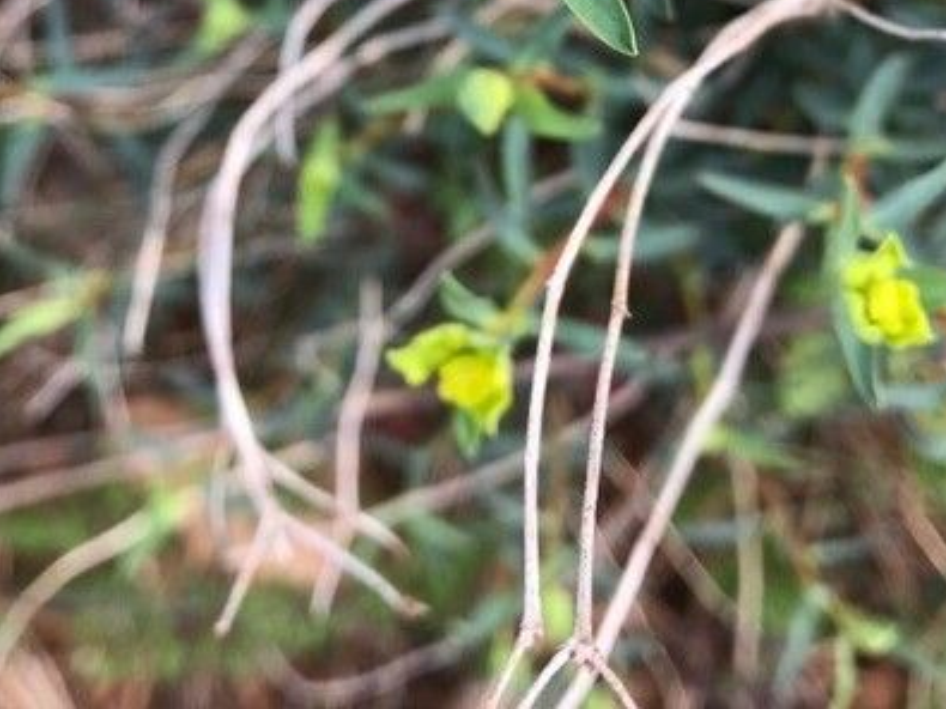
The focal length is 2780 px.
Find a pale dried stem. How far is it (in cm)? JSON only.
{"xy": [614, 171], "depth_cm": 24.4}
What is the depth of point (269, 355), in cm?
34.7
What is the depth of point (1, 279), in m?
0.371
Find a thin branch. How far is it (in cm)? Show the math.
Location: (688, 456)
Endpoints: (573, 705), (793, 226)
Span in pixels = √((793 - 573)² + (705 - 226)²) = 527 px
Actual span ≈ 5.4 cm
Distance from the camera = focal length · actual span / span in pixels = 2780 · 5.4 / 527 = 28.5 cm
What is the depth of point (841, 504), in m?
0.337
